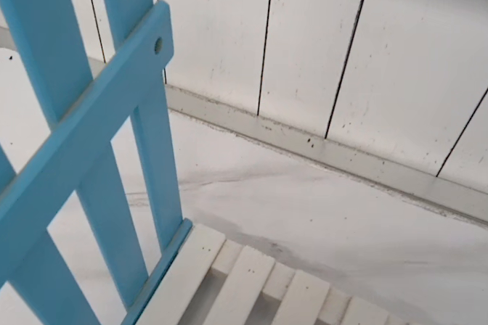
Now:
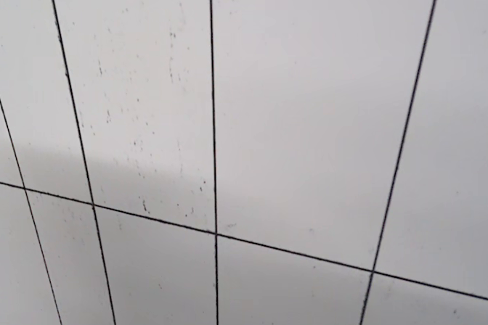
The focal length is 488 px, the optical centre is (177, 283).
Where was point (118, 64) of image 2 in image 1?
out of view
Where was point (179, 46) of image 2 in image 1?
out of view
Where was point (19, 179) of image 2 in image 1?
out of view
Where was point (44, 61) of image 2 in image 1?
out of view
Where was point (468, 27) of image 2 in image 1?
out of view
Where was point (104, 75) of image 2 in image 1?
out of view
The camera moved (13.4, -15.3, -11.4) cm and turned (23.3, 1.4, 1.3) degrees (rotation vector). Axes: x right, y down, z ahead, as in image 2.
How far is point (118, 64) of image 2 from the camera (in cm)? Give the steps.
In image 1: out of view, so can't triangulate
Estimated depth ≈ 24.2 cm
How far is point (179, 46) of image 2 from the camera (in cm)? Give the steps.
In image 1: out of view, so can't triangulate
Estimated depth ≈ 22.5 cm
